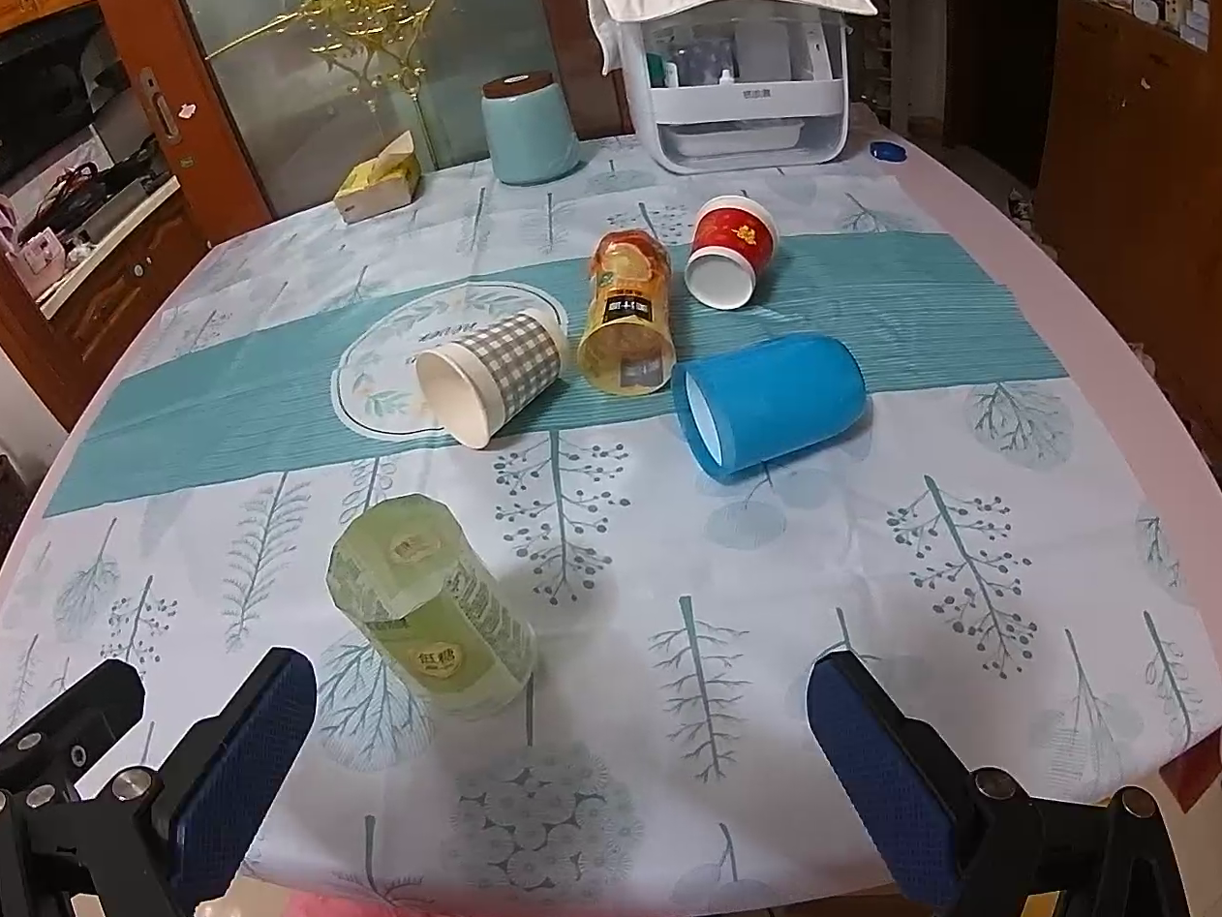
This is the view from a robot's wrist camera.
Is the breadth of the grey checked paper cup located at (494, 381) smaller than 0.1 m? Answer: Yes
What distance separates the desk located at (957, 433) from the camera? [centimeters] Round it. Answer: Roughly 38 cm
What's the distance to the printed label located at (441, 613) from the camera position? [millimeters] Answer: Roughly 244 mm
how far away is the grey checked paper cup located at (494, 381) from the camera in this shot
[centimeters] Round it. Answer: Roughly 42 cm
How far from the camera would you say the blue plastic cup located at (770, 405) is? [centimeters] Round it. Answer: Roughly 36 cm
